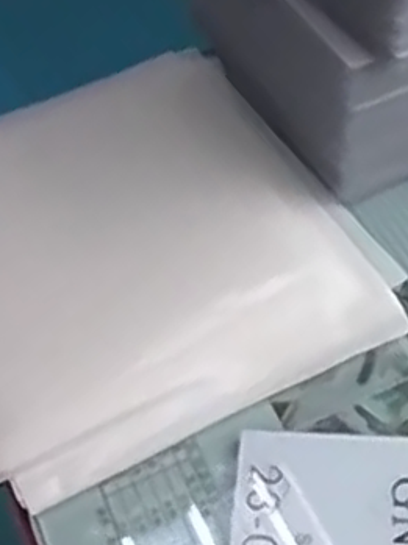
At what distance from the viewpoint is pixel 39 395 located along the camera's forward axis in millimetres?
419

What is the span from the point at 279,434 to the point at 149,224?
0.134 meters

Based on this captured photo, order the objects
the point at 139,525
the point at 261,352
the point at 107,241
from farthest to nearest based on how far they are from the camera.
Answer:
the point at 107,241
the point at 261,352
the point at 139,525

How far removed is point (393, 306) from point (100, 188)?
0.164m

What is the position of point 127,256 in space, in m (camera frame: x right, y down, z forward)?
(-0.037, -0.008, 0.471)

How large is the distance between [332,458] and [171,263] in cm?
12.9

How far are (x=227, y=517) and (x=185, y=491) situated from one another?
0.021 metres

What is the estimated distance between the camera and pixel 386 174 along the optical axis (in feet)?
1.537

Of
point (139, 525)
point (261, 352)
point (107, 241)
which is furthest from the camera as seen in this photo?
point (107, 241)

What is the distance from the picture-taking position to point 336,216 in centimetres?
46.6

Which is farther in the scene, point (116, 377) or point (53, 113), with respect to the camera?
point (53, 113)

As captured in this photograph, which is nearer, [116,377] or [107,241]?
[116,377]

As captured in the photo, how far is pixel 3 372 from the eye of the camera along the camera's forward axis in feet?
1.394

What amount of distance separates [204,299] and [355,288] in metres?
0.072

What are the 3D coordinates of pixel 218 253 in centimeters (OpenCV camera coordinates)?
(0.7, -0.9, 46.2)

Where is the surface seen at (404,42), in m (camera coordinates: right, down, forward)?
(0.084, -0.096, 0.383)

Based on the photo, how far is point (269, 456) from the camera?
39.4cm

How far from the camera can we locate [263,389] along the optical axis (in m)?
0.416

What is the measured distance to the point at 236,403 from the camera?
0.414 meters

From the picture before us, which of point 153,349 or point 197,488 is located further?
point 153,349

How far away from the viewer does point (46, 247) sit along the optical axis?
1.563 feet

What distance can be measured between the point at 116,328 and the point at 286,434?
97mm

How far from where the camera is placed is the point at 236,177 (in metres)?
0.480
